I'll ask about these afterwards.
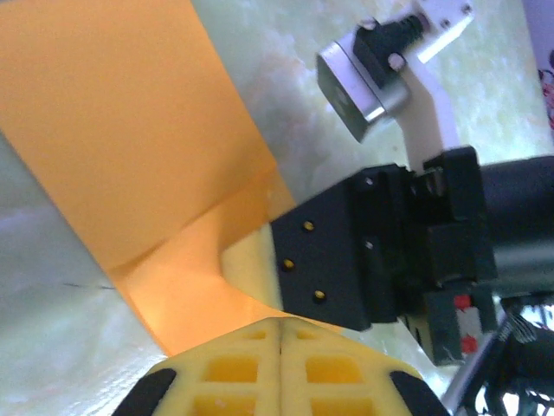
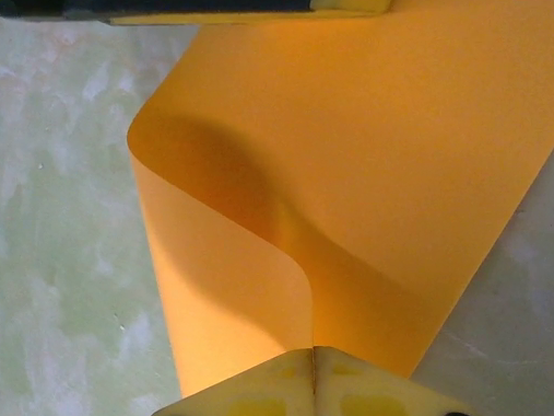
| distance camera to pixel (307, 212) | 106mm. |
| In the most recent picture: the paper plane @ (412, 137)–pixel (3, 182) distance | 161mm. |
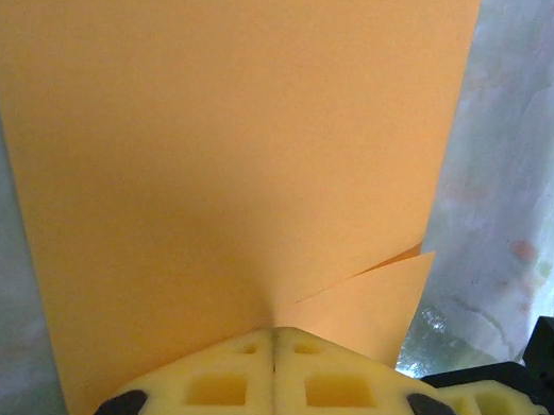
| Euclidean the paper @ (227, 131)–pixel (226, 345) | 42mm. |
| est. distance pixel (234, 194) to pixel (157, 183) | 15mm. |
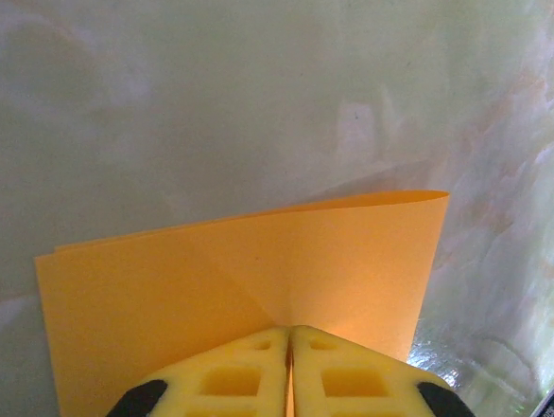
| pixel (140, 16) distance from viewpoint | 55mm. |
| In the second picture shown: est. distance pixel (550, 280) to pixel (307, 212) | 55mm. |
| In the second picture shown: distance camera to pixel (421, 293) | 94mm. |
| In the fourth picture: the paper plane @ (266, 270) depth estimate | 82mm. |
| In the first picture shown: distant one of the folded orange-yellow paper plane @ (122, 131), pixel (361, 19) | Pixel (361, 19). |
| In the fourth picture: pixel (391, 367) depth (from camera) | 69mm. |
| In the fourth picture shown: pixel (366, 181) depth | 96mm. |
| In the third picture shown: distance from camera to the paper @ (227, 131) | 67mm. |
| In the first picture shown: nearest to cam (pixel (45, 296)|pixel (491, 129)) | Pixel (45, 296). |
